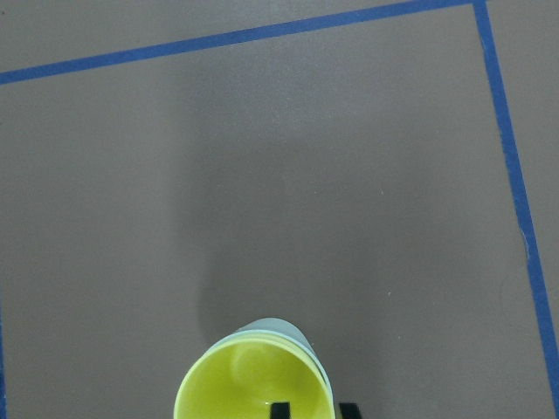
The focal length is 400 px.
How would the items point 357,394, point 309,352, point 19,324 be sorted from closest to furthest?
1. point 309,352
2. point 357,394
3. point 19,324

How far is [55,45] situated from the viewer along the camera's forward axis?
0.331m

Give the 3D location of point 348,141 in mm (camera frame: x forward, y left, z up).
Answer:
(310, -53, 51)

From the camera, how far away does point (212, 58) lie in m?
0.322

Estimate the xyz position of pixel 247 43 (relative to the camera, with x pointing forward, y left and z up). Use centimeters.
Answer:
(32.1, 2.6, 13.2)

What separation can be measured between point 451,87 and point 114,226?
0.282m

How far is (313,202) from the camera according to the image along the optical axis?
30.8 centimetres

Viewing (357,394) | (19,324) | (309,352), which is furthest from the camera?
(19,324)

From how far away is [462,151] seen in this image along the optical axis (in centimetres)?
30.4

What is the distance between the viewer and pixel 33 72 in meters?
0.330

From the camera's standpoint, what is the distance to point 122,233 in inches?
12.42

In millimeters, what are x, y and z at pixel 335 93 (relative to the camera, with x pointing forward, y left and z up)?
(314, -44, 89)

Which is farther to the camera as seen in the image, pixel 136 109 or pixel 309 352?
pixel 136 109

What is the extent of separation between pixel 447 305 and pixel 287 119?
0.184 metres

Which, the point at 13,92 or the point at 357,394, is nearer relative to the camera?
the point at 357,394

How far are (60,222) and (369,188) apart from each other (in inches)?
9.59

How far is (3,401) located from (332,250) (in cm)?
27.9

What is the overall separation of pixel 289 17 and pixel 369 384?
28.7 centimetres

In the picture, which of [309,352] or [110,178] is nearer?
[309,352]

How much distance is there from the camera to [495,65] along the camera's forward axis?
1.007 ft

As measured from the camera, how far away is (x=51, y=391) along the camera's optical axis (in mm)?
308

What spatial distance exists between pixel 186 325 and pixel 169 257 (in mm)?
53

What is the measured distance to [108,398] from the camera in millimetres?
305
